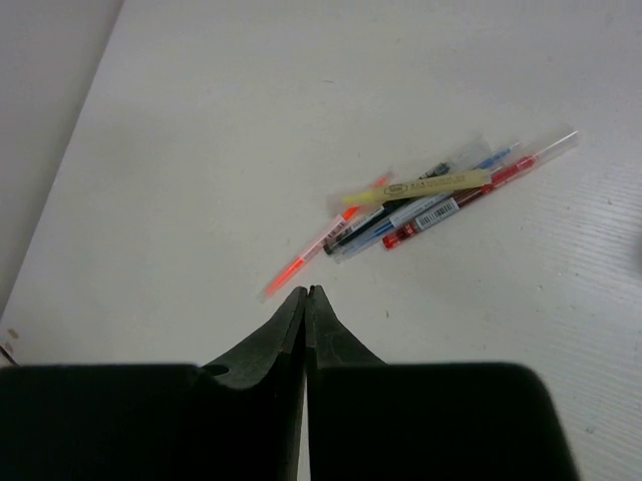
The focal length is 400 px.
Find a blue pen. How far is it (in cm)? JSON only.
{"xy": [494, 162], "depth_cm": 26.7}
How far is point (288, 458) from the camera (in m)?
0.070
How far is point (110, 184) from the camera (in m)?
0.484
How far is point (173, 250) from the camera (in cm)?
40.6
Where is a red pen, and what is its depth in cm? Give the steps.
Location: (560, 140)
Edge pixels: (382, 240), (577, 131)
Apparent size = sqrt((577 - 382)**2 + (240 - 131)**2) = 223 px
Real size ~ 14.3 cm
Depth = focal length * real size / apparent size = 400 * 14.3 / 223 = 25.7 cm
